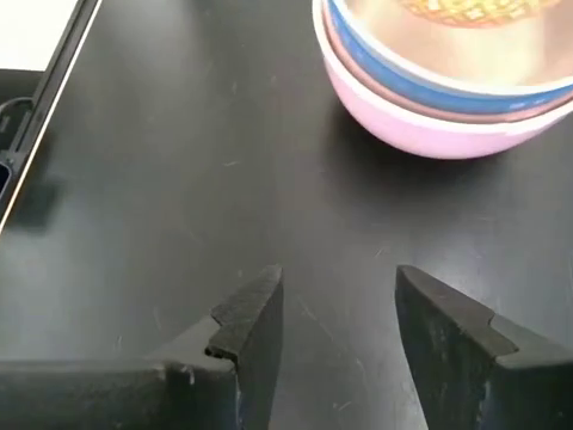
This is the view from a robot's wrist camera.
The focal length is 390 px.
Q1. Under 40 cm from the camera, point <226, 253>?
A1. yep

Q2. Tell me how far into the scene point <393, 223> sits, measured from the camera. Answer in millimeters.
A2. ~282 mm

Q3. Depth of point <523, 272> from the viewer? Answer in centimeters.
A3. ~26.1 cm

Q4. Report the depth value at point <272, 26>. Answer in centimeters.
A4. ~36.5 cm

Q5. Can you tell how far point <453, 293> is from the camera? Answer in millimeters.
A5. ~81 mm

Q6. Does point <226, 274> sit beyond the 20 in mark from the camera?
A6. nope

